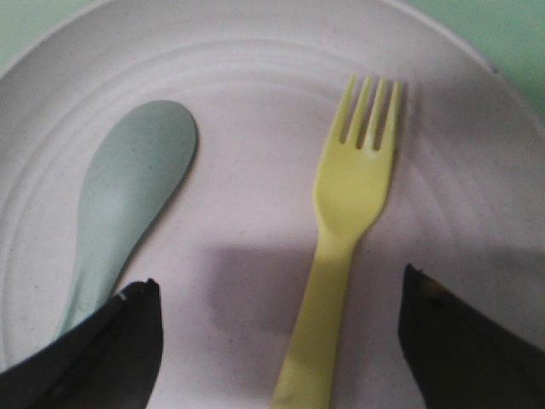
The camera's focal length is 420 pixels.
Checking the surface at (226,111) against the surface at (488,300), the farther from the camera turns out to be the surface at (226,111).
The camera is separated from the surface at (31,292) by 16.7 centimeters.
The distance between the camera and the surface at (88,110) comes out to 16.6 centimeters.
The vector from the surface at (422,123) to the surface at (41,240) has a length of 15.1 centimeters.
